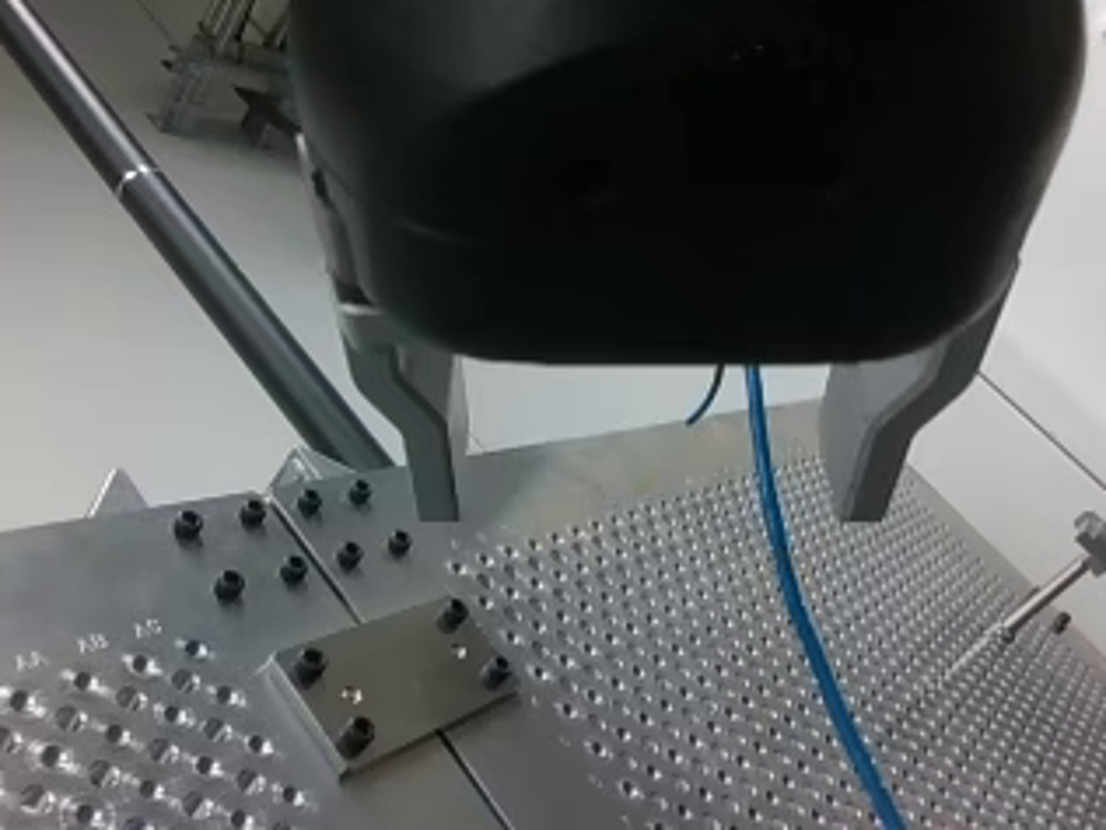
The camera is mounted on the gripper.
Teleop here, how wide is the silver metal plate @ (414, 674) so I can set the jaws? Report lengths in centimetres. 4.8
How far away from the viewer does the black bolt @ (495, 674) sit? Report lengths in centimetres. 42.4
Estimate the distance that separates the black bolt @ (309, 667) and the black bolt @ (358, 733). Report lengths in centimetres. 2.9
